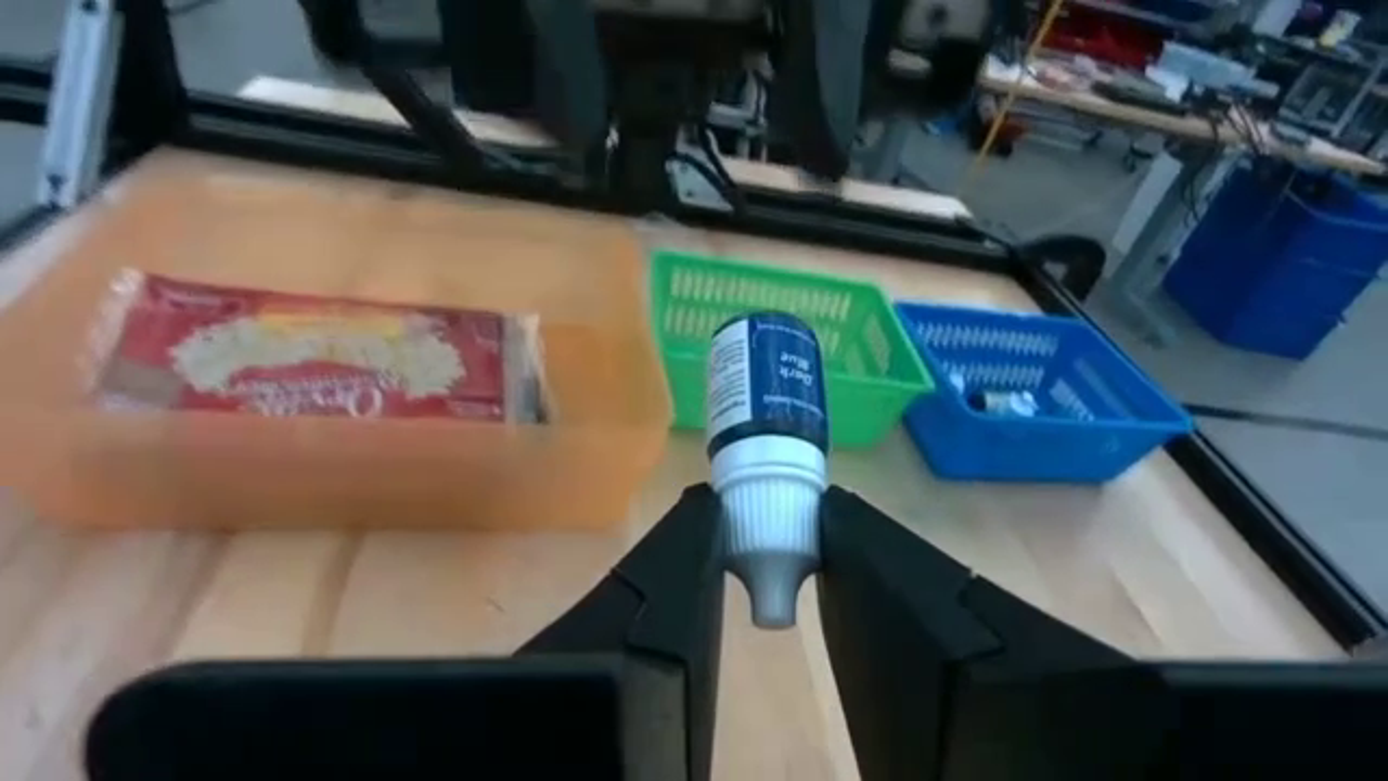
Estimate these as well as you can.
### Which sits in front relative to the camera, the white cap or the red food packet? Tell me briefly.
The nearer one is the white cap.

### I'm about to grab the small bottle seen at 768,415. How wide is it? Measure in meters. Tell me briefly.
Maybe 0.017 m.

### How far away does the green basket sit from the point where this was shot? Measure in meters. Tell me briefly.
Close to 0.442 m.

